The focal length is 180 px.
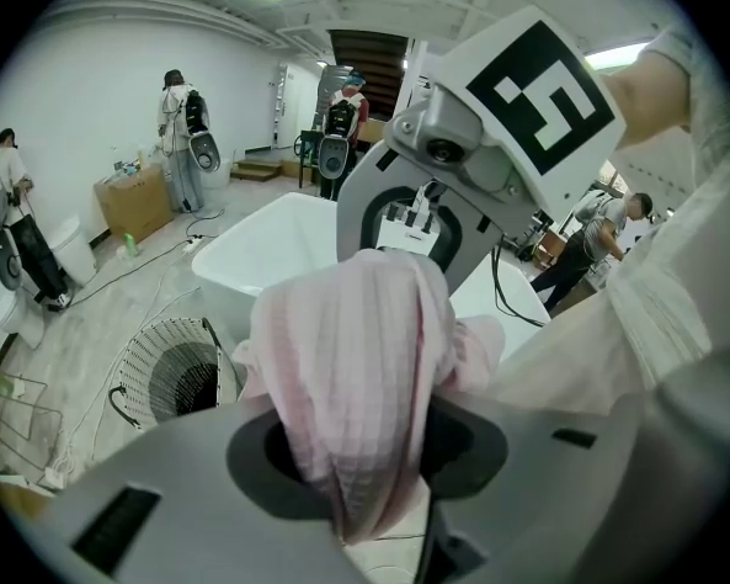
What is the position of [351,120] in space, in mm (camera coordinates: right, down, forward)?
(-136, -1768, 1510)

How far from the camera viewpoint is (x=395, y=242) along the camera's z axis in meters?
0.995

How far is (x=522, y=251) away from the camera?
281.1 centimetres

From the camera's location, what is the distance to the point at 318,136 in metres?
2.232

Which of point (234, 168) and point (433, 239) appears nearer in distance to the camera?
point (433, 239)

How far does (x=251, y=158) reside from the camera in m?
2.900

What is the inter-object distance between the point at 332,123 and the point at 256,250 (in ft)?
5.908

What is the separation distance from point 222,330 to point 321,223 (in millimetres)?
816

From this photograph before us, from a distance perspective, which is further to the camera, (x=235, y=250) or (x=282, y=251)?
(x=282, y=251)

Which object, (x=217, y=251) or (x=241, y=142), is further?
(x=241, y=142)

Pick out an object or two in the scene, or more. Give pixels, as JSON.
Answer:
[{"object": "pale pink cloth", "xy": [351, 359]}]

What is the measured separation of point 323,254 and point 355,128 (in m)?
1.582

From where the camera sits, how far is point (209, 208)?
1715 mm

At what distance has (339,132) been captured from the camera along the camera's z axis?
1607 millimetres

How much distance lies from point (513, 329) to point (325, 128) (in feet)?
7.852

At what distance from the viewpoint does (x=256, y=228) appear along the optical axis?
2.316 feet

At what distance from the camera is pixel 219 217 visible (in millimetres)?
1619

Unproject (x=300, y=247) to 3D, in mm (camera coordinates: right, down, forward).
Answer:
(-371, -261, 1032)
